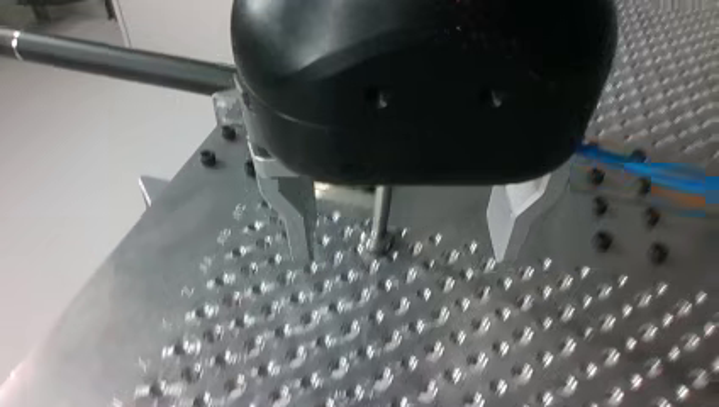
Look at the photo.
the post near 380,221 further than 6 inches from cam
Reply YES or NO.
YES.
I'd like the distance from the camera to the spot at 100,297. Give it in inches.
Approx. 9.9 inches.
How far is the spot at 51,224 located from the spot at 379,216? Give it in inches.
Approx. 50.0 inches.
